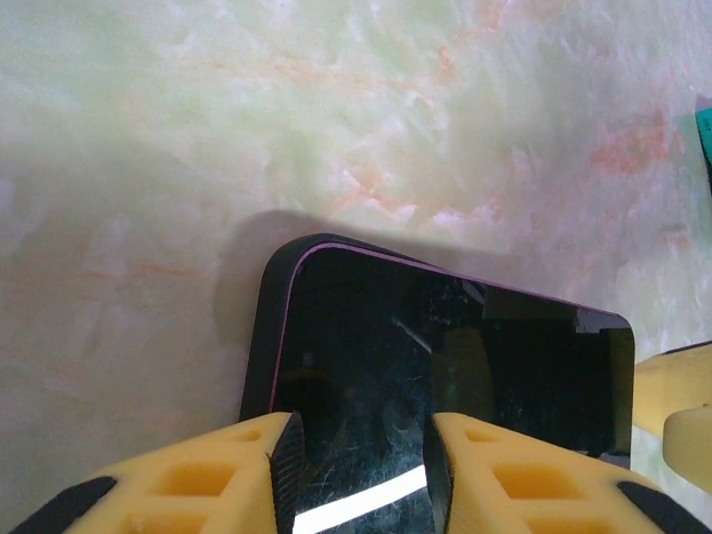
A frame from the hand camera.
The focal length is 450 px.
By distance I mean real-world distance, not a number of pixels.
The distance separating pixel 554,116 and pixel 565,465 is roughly 194 millimetres.
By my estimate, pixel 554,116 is 216 millimetres from the camera.
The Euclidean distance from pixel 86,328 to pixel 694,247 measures 415 millimetres.
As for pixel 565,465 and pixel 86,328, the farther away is pixel 86,328.
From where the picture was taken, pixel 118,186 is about 92 millimetres away.
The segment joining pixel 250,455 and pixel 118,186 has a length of 60 millimetres.
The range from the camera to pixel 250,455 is 70 millimetres.
